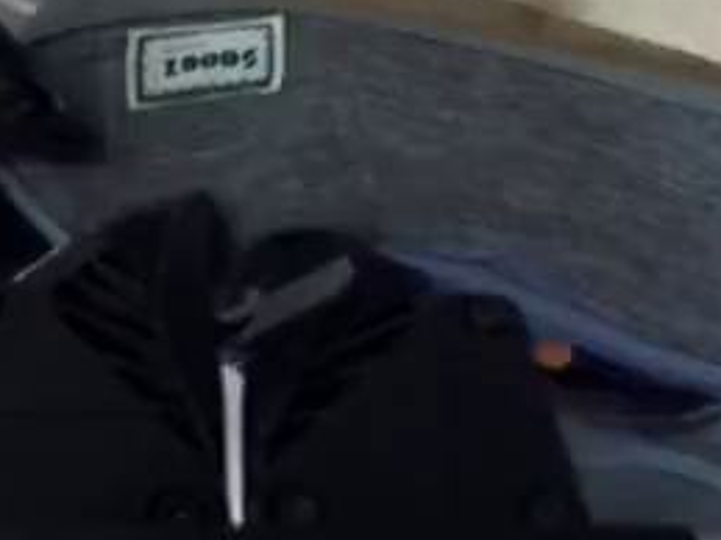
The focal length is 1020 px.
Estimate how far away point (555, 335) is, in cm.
22.3
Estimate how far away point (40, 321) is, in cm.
14.5
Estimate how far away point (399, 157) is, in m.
0.222
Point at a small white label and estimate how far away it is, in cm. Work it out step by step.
Position in the image: (199, 59)
Edge pixels: (128, 69), (281, 55)
Size in pixels = √((281 − 128)² + (69 − 55)²) = 154 px
Physical size ≈ 3.5 cm
Depth = focal length × physical size ÷ size in pixels = 1020 × 3.5 ÷ 154 = 23.2 cm
